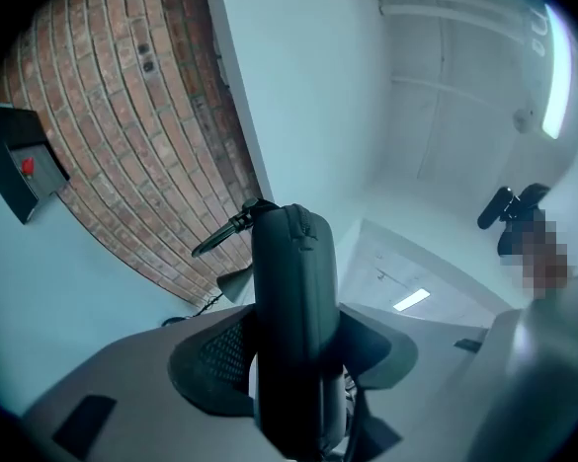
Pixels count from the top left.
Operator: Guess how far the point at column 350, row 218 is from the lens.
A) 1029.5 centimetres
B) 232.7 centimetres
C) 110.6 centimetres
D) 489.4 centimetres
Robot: C
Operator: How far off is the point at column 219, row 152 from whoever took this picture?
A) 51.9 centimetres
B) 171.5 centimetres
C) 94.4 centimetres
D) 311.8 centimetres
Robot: A
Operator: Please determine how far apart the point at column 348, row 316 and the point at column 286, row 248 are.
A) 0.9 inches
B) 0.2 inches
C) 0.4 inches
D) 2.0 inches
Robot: D
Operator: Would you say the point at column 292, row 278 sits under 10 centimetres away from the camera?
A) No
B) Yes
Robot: B
